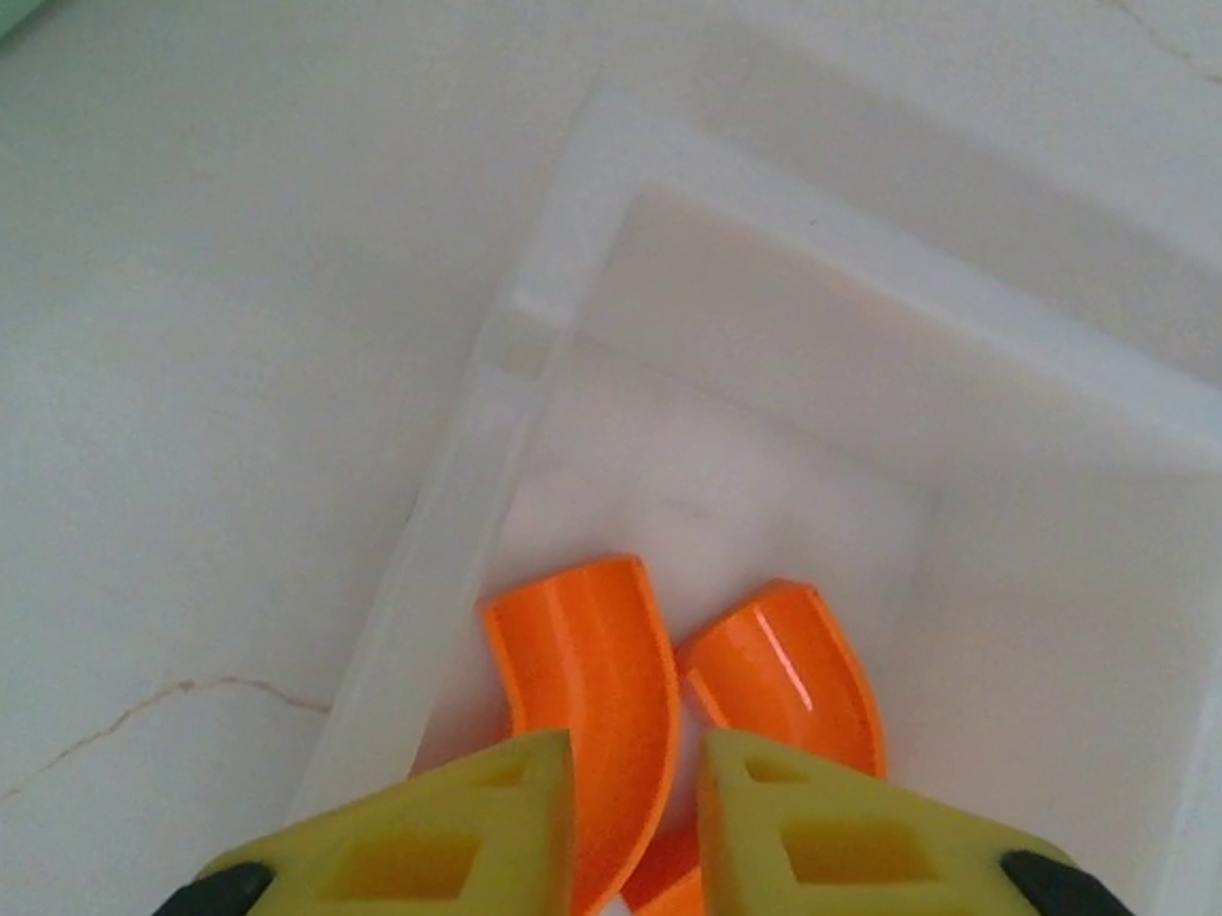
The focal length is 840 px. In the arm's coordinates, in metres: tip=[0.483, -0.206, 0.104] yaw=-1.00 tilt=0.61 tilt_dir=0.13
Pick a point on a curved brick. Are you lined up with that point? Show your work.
Curved brick: pixel (579, 666)
Spot straight below the gripper: (539, 687)
Gap right in the image ≈ 0.007 m
Gap up in the image ≈ 0.004 m
Image right, in the arm's axes = (cos(yaw), sin(yaw)) = (cos(-1.00), sin(-1.00)) = (0.540, -0.841)
Image up, in the arm's axes = (-sin(yaw), cos(yaw)) = (0.841, 0.540)
Move = gap right · image right + gap up · image up = 0.007 · (0.540, -0.841) + 0.004 · (0.841, 0.540) = (0.007, -0.004) m
Goal = tip + move = (0.483, -0.206) + (0.007, -0.004) = (0.490, -0.210) m
Length of the move = √(0.007² + (-0.004)²) = 0.008 m
Lined up (within 0.02 m)? 0.008 < 0.02, so yes
